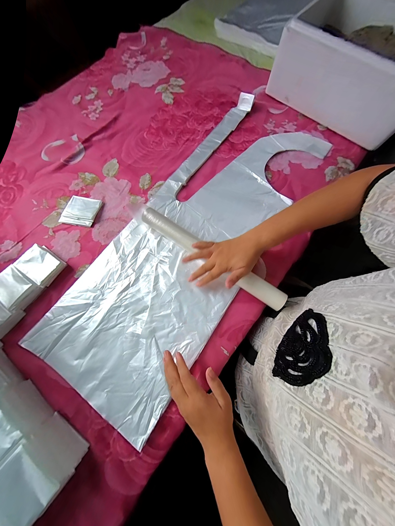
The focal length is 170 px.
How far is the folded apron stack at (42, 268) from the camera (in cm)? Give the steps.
Edge pixels: (23, 253), (55, 278)
Physical size ~ 9.3 cm
Size in the image = sqrt((55 - 23)**2 + (278 - 253)**2) = 41 px
Distance from the camera = focal length * physical size / size in the image = 170 * 9.3 / 41 = 38.6 cm
